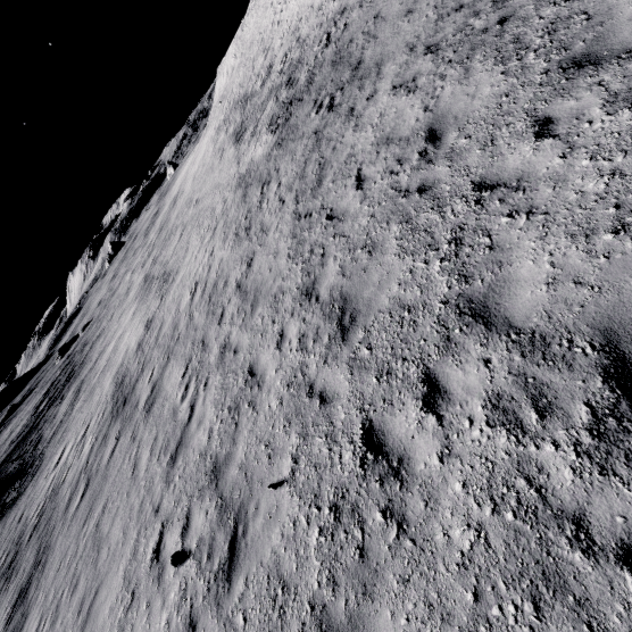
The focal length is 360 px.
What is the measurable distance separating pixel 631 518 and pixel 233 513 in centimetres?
556

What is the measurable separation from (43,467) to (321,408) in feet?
78.4

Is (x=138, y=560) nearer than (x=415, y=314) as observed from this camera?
No

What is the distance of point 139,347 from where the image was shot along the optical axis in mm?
18985

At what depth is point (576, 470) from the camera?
3021 millimetres

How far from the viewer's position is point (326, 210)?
9227 millimetres

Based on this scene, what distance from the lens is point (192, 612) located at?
5.84 meters

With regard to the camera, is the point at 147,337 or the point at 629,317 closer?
the point at 629,317

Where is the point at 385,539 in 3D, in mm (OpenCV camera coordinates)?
(780, 2485, 3990)

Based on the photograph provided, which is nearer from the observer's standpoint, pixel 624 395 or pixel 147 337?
pixel 624 395

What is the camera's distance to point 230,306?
443 inches

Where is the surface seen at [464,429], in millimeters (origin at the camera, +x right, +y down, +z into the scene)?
(1627, 1241, 3923)

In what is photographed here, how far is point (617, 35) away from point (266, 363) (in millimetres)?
7716

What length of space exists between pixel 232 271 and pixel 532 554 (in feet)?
37.4

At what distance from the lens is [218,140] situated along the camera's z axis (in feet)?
116

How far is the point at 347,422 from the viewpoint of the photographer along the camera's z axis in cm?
527

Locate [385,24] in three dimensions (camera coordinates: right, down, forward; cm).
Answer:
(247, -1025, 1287)

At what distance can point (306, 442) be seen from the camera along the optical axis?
572 centimetres

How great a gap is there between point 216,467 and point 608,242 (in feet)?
24.1

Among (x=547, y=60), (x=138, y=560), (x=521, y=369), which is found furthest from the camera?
(x=138, y=560)

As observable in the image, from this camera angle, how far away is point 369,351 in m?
5.62

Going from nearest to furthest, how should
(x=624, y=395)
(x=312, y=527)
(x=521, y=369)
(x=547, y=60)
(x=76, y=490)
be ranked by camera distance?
(x=624, y=395)
(x=521, y=369)
(x=312, y=527)
(x=547, y=60)
(x=76, y=490)

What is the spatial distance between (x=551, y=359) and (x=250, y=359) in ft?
20.7
